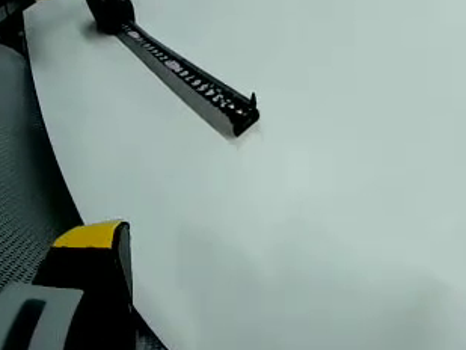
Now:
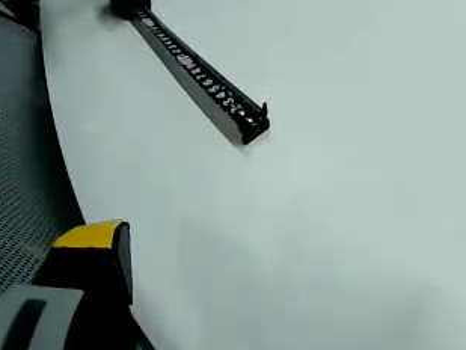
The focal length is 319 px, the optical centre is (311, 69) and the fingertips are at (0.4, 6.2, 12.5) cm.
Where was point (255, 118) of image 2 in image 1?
[244, 109]
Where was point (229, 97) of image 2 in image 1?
[219, 93]
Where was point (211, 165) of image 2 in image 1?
[205, 162]
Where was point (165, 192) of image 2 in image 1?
[161, 189]
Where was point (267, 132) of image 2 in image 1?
[257, 123]
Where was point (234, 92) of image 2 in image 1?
[223, 89]
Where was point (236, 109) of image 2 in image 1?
[225, 103]
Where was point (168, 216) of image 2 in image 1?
[166, 221]
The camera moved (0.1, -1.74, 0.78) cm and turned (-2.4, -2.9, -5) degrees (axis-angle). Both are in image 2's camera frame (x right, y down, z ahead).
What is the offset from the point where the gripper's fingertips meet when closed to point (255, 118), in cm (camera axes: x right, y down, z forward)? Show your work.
Match in image 1: (244, 109)
Lens distortion: small
Corrected for the turn = (244, 109) rotated by (2.4, 2.9, 5) degrees = (258, 90)
Parallax in y = 90 - 118 = -28 px
Pixels from centre = 90 - 69 = 21 px
Depth = (focal length · move down - pixels from centre · move ahead) / parallax = (319 · (-1.74) - 21 · 0.78) / (-28) = (-555.06 - 16.38) / (-28) = -571.44 / (-28) = 20.4 cm
Right of the camera = (x - centre x) · depth / focal length = (255 - 311) · 20.4 / 319 = -3.6 cm
Down from the camera = (y - centre y) · depth / focal length = (118 - 69) · 20.4 / 319 = 3.1 cm
Offset = (right, down, depth) - fingertips = (-3.6, 3.1, 20.4) - (0.4, 6.2, 12.5) = (-4.0, -3.1, 7.9) cm
Between the fingers? no
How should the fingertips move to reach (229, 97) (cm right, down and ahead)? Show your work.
Match in image 1: (219, 93)
Lens distortion: small
Corrected for the turn = (219, 93) rotated by (2.4, 2.9, 5) degrees = (235, 72)
Parallax in y = 72 - 97 = -25 px
Pixels from centre = 72 - 69 = 3 px
Depth = (focal length · move down - pixels from centre · move ahead) / parallax = (319 · (-1.74) - 3 · 0.78) / (-25) = (-555.06 - 2.34) / (-25) = -557.4 / (-25) = 22.3 cm
Right of the camera = (x - centre x) · depth / focal length = (229 - 311) · 22.3 / 319 = -5.7 cm
Down from the camera = (y - centre y) · depth / focal length = (97 - 69) · 22.3 / 319 = 2.0 cm
Offset = (right, down, depth) - fingertips = (-5.7, 2.0, 22.3) - (0.4, 6.2, 12.5) = (-6.1, -4.2, 9.8) cm
Between the fingers? no
